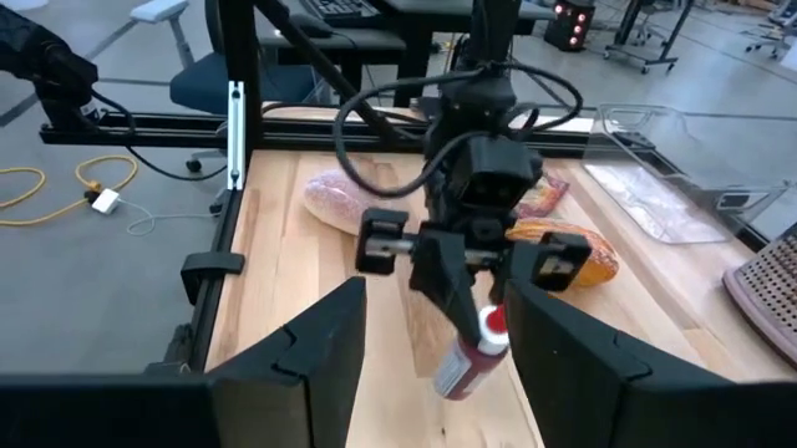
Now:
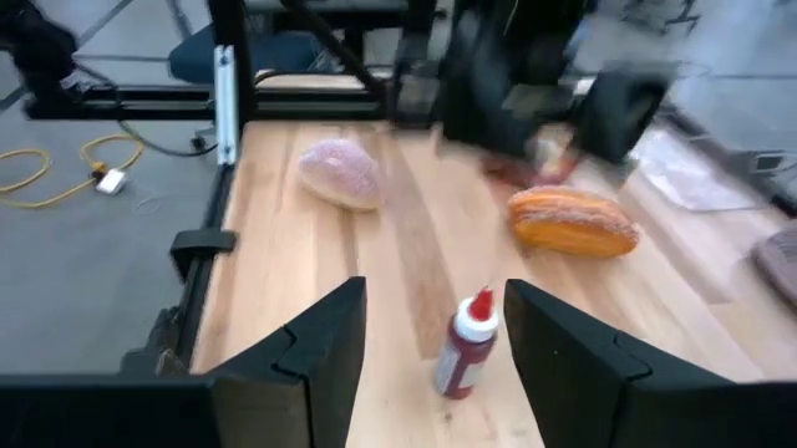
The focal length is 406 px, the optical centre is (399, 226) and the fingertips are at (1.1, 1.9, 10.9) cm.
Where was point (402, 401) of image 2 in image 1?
[399, 417]
